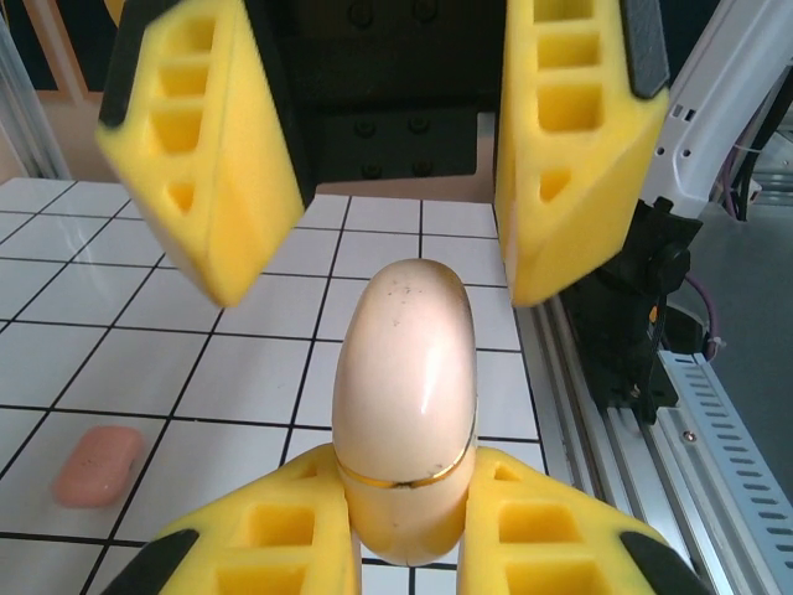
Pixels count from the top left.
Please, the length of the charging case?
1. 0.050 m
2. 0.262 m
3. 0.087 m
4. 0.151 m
1

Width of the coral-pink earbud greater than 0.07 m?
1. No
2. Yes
1

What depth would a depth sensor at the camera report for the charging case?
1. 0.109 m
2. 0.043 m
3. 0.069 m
3

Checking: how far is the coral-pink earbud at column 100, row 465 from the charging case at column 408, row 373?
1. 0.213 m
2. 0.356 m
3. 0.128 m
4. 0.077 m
2

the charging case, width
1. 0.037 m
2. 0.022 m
2

